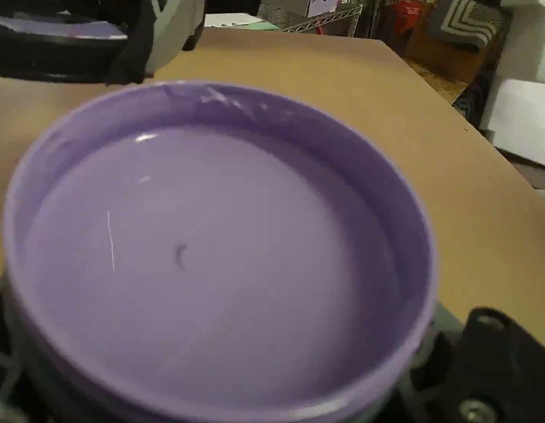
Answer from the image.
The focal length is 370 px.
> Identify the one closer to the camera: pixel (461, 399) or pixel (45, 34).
Pixel (461, 399) and pixel (45, 34) differ in depth, and the closer of them is pixel (461, 399).
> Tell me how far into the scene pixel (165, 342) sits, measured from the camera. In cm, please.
In this image, the depth of pixel (165, 342) is roughly 6.4 cm.
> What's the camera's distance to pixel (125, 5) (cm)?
Seen from the camera, pixel (125, 5) lies at a depth of 17.6 cm.
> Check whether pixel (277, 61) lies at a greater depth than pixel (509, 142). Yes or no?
no
